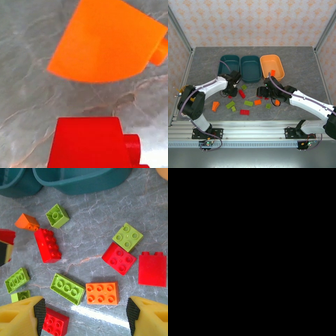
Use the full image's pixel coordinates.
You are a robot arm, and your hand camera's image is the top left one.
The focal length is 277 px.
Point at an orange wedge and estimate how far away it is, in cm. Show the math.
Location: (104, 35)
Endpoints: (67, 26), (147, 65)
Size in pixels = √((147 − 67)² + (65 − 26)²) = 89 px
Real size ≈ 2.9 cm
Distance = focal length × real size ÷ size in pixels = 277 × 2.9 ÷ 89 = 9.0 cm
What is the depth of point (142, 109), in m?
0.128
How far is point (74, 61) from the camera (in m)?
0.093
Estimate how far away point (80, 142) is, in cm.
7.1
